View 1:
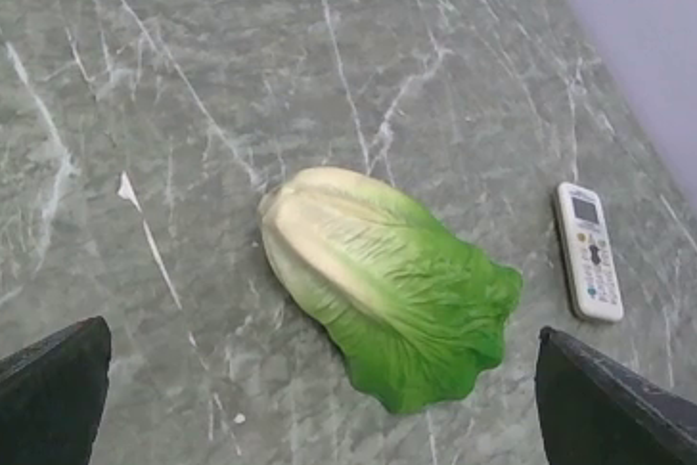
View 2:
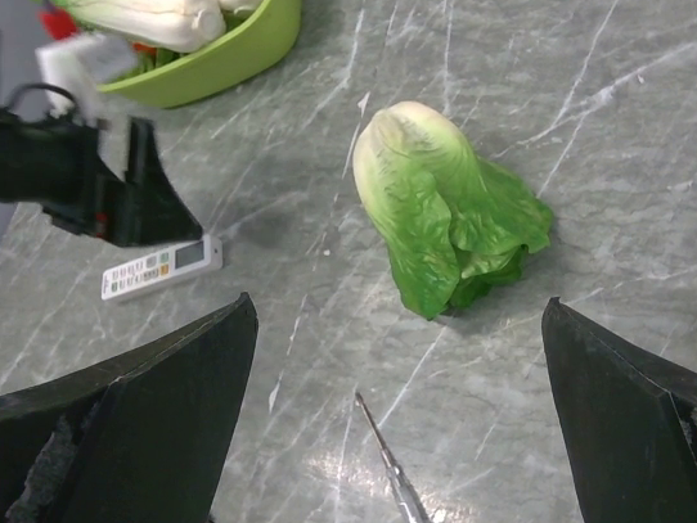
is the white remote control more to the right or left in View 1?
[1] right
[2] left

1

